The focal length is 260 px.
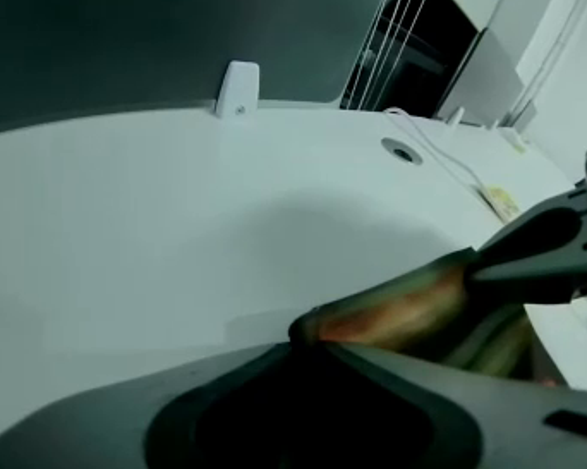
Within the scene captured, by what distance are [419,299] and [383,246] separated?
2.09 inches

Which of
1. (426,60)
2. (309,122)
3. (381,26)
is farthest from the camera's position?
(426,60)

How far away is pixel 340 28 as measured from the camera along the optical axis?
0.782ft

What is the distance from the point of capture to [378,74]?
77.5 centimetres

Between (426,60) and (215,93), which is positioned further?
(426,60)

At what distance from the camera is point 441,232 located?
0.772 ft

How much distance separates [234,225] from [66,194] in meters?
0.114

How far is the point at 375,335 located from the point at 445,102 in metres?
0.594

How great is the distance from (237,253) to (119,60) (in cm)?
18.2

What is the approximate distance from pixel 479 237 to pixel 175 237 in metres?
0.299

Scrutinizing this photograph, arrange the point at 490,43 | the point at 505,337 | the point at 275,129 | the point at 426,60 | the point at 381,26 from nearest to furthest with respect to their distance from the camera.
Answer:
the point at 505,337 → the point at 275,129 → the point at 490,43 → the point at 381,26 → the point at 426,60

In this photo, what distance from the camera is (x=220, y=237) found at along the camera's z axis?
0.156 m

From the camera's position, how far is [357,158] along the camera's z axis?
0.910 ft

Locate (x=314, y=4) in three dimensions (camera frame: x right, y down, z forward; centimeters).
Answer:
(2.1, -22.9, 20.0)

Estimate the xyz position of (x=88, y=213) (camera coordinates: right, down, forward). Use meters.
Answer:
(-0.125, -0.010, 0.134)

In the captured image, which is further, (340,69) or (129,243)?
(340,69)

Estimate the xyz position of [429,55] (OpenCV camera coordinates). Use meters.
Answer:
(0.584, -0.755, 0.870)

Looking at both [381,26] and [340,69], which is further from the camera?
[381,26]

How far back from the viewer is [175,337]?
0.112 m

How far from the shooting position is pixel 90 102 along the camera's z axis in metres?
0.168

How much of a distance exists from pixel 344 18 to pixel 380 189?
19.9 centimetres

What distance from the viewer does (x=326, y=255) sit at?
0.566 feet

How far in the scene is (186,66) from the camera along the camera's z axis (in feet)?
0.633
